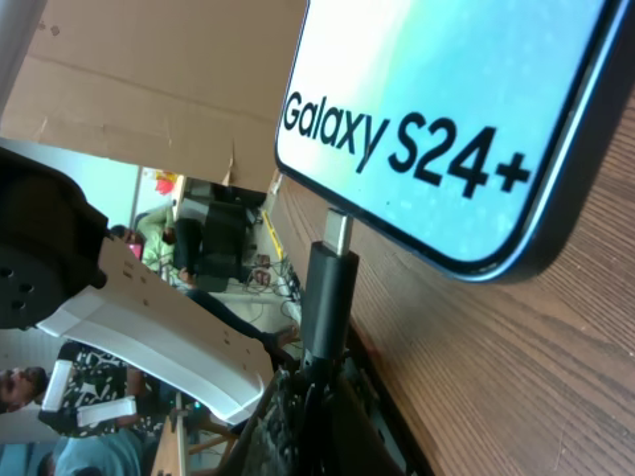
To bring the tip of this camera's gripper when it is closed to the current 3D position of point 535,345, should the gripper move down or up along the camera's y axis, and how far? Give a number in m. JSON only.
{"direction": "down", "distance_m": 0.046}

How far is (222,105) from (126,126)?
176mm

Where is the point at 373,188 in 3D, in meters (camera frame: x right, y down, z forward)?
(0.009, -0.008, 0.069)

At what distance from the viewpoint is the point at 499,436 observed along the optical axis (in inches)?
12.99

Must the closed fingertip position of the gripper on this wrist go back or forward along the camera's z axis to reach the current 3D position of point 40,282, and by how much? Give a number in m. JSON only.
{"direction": "forward", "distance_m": 0.139}

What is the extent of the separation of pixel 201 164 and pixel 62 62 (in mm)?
275

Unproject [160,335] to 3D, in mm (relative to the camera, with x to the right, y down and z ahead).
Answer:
(-109, 68, 300)

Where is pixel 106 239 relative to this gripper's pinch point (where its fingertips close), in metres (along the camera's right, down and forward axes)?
(-0.142, -0.033, 0.193)

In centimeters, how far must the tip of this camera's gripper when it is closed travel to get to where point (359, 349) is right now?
44.6

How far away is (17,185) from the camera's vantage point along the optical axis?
247 millimetres

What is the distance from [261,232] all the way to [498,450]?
9.087 feet

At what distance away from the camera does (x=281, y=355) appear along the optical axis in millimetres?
412

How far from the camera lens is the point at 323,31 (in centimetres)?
8.7

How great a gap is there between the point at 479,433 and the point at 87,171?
2.964 m

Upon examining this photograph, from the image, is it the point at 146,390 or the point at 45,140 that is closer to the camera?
the point at 45,140

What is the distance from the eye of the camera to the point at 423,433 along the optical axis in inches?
15.91

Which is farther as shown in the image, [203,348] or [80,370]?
[80,370]

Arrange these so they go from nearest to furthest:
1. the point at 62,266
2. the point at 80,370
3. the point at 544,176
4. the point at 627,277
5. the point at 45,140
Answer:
the point at 544,176 < the point at 62,266 < the point at 627,277 < the point at 45,140 < the point at 80,370

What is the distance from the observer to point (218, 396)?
13.84 inches

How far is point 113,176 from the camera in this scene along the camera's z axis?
2.831m

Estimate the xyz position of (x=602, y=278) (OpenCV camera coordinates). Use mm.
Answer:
(187, 27, 278)

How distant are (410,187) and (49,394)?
5.120 ft

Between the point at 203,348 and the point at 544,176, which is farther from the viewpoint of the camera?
the point at 203,348

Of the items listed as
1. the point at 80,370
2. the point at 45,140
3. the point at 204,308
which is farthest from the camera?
the point at 80,370

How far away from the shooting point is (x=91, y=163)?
2752 millimetres

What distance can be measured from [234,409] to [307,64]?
0.337 metres

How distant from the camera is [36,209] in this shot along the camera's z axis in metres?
0.243
